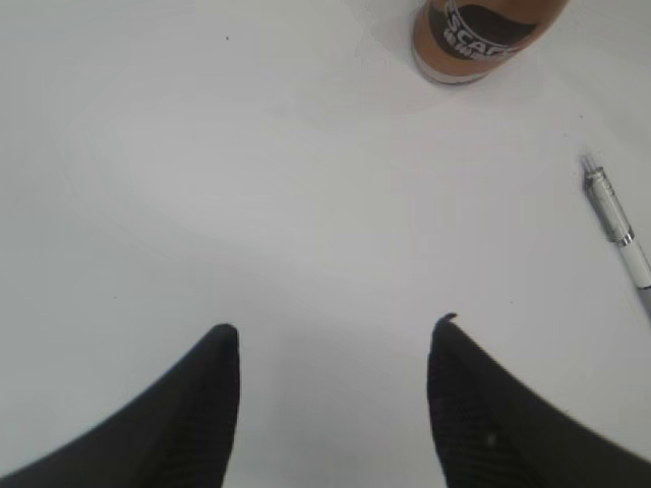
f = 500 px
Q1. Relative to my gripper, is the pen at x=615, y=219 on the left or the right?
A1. Right.

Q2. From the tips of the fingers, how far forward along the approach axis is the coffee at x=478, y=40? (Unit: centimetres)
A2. 16.9cm.

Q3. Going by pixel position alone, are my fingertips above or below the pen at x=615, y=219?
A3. Below.

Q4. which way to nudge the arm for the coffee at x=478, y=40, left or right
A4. Right.

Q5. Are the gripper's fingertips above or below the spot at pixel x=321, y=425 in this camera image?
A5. Above.

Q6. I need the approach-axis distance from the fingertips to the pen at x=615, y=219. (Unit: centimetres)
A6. 20.6cm.

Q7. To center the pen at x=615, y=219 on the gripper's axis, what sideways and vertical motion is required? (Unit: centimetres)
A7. 18.3cm to the right and 3.9cm down.

